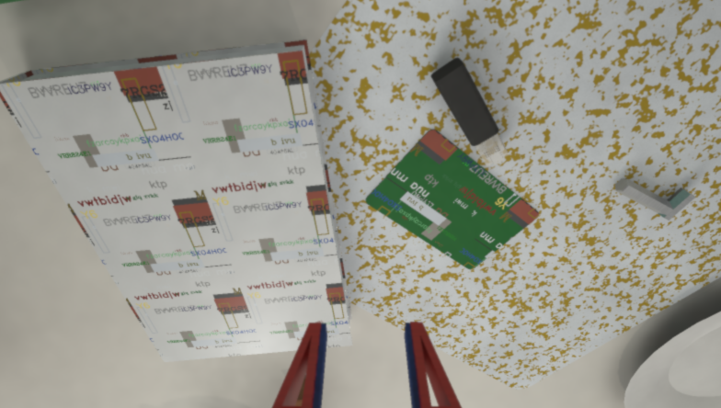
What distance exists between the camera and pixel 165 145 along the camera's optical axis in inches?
6.62

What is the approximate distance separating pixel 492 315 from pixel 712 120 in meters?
0.163

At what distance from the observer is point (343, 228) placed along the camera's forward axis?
222 mm

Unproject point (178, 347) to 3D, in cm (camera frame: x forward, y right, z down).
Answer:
(24.3, -11.3, 9.0)

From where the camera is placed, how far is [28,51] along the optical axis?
0.543 ft

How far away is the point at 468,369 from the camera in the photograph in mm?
302

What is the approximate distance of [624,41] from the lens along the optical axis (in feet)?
0.561

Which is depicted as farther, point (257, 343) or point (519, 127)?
point (257, 343)

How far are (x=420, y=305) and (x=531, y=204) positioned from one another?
0.097m

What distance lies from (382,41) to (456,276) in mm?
149

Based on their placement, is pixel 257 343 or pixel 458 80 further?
pixel 257 343

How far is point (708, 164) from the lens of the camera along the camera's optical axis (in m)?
0.207

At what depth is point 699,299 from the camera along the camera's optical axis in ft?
0.872

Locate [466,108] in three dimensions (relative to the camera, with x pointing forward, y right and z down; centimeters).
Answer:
(17.2, 4.7, -4.2)

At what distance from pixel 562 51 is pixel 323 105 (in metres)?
0.109

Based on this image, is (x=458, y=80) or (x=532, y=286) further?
(x=532, y=286)

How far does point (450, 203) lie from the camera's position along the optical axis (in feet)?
0.703
